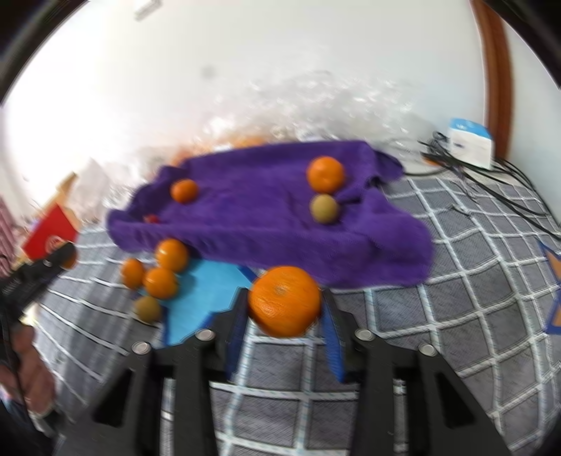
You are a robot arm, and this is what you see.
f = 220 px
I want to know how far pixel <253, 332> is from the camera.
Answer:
14.3 centimetres
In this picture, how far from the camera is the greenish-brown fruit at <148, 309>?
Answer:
15.5 centimetres
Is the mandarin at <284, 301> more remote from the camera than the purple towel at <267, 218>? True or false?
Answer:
False
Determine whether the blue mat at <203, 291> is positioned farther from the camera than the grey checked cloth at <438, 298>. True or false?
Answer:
True
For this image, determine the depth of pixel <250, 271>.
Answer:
18.6 centimetres
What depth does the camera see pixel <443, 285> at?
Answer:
13.1 centimetres
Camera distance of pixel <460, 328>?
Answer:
10.2 centimetres
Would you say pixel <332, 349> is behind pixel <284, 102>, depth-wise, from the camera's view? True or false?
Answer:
False
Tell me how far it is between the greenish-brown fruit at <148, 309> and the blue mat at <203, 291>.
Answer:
5.5 centimetres
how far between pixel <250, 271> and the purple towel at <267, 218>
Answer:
6.9 centimetres
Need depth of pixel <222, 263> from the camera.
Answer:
20.0 centimetres
